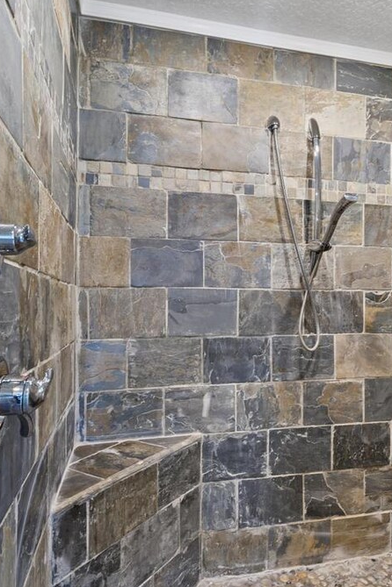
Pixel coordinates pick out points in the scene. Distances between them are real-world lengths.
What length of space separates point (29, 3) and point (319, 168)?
4.36ft

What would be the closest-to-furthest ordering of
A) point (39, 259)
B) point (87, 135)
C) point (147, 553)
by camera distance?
point (39, 259) → point (147, 553) → point (87, 135)

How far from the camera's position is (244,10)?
1.74 meters

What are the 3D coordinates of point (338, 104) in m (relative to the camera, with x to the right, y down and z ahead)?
(0.70, -0.93, 1.96)

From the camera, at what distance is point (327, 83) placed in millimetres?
1954

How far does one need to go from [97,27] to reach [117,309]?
1.21 meters

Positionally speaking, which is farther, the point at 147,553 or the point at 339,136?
the point at 339,136

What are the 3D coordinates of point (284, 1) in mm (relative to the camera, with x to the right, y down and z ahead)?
(373, -1227, 1690)

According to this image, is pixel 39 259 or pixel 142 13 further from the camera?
pixel 142 13

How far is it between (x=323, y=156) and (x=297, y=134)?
164 millimetres

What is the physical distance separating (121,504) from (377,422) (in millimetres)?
1308

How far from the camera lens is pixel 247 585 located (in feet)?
5.71

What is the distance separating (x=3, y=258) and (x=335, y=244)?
1618 millimetres

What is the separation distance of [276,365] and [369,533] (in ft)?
3.18

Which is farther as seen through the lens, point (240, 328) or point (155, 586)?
point (240, 328)

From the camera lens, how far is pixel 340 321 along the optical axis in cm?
195

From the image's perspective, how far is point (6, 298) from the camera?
2.42 ft

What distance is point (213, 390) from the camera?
6.01 feet

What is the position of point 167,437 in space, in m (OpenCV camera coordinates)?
(-0.12, 0.63, 1.77)

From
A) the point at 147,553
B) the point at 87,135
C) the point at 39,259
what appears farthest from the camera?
the point at 87,135

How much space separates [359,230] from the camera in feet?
6.46

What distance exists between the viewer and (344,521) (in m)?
1.91

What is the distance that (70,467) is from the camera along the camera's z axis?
58.3 inches
